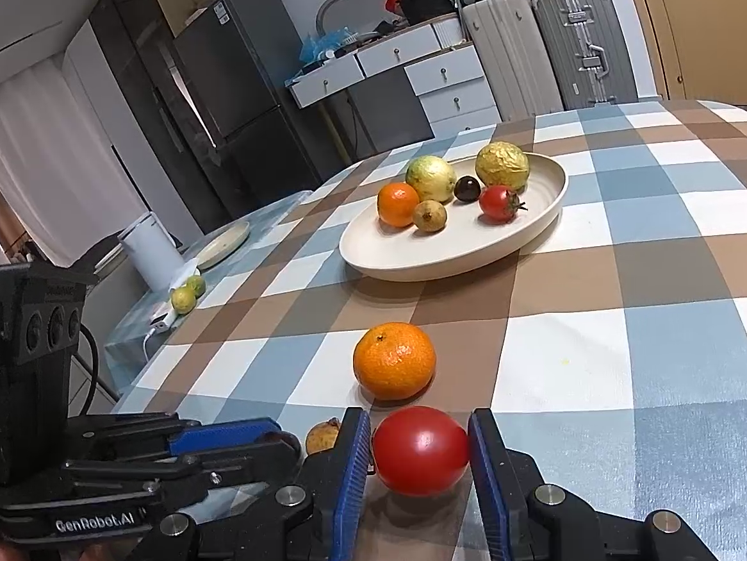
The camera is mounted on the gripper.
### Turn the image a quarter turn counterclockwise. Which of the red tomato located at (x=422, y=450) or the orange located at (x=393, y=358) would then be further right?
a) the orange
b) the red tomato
b

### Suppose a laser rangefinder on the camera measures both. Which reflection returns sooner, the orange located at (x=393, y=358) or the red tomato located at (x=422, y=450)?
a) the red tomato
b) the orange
a

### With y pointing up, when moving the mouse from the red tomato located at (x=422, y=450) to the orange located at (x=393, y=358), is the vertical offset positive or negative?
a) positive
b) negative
a

